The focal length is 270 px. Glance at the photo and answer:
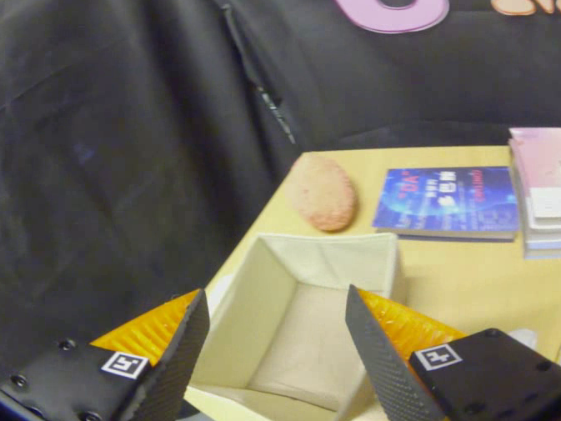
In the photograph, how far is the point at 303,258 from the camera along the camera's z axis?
38.4 cm

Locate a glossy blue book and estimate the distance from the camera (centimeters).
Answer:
(446, 201), 42.4 centimeters

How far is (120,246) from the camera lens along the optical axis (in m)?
0.569

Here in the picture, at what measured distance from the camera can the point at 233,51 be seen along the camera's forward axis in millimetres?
726

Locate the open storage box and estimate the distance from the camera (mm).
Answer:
(305, 327), 412 mm

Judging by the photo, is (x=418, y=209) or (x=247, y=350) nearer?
(x=247, y=350)

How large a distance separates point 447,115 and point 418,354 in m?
0.767

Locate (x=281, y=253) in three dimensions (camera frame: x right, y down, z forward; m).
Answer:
(0.001, 0.072, 0.398)

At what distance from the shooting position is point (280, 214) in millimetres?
679

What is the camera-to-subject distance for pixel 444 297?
1.129 feet

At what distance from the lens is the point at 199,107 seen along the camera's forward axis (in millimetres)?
722

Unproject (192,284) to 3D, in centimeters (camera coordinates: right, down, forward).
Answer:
(-25.2, 24.9, 73.4)

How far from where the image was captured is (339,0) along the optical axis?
0.480 m

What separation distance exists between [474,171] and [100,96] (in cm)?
83.1

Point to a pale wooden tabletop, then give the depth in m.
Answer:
(472, 287), 0.328 m

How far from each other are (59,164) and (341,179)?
0.607 m

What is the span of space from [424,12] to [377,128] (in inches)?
17.56

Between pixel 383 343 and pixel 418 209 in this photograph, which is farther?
pixel 418 209

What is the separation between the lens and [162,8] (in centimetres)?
53.5

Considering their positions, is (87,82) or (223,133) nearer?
(87,82)
